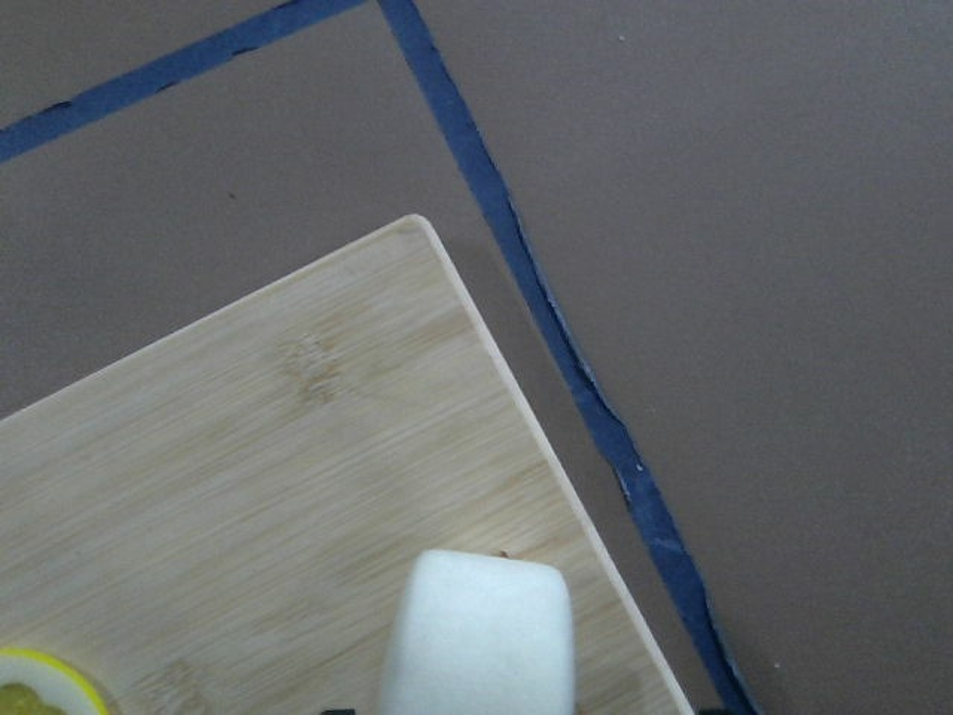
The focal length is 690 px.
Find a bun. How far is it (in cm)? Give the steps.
Location: (478, 641)
Edges: (393, 632), (572, 632)
Span in pixels = 572 - 393 = 179 px
Real span: about 3.4 cm
Depth = focal length * real span / span in pixels = 690 * 3.4 / 179 = 13.1 cm
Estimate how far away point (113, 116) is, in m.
0.20
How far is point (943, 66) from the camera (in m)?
0.20
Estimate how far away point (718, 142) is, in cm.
19.6
